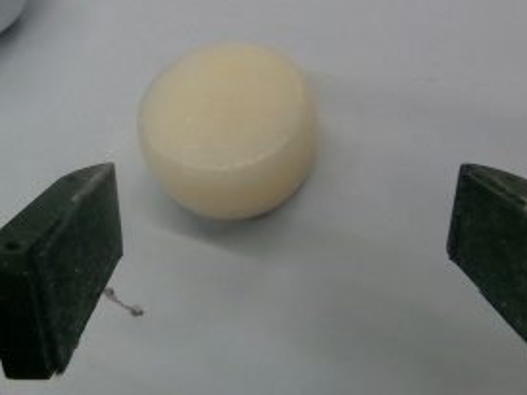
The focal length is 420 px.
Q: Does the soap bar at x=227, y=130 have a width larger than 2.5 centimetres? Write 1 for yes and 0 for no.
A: 1
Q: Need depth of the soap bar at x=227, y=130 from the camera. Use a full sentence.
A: The soap bar at x=227, y=130 appears at a camera distance of 14.1 centimetres.
